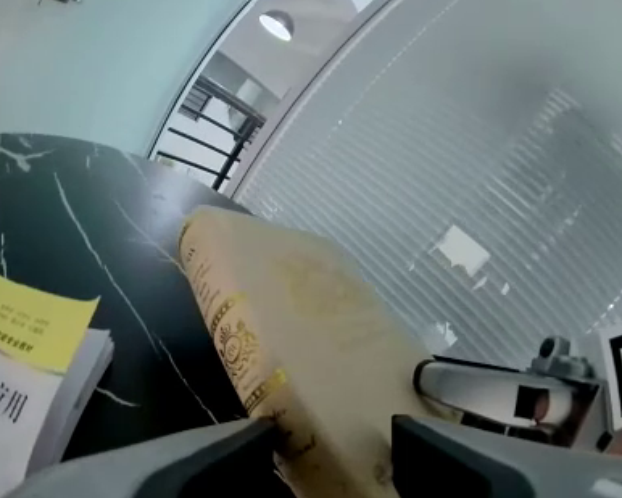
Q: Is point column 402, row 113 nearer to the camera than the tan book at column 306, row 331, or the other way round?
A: Should be the tan book at column 306, row 331.
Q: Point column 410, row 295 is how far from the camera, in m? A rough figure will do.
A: Depth: 0.49 meters.
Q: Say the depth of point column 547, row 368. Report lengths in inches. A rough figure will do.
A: Somewhere near 5 inches.
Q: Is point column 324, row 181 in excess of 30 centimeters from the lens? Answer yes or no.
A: yes
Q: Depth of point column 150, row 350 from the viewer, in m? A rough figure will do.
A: It's 0.16 meters away.
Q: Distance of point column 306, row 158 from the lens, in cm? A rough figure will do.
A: I'd say 68 centimeters.
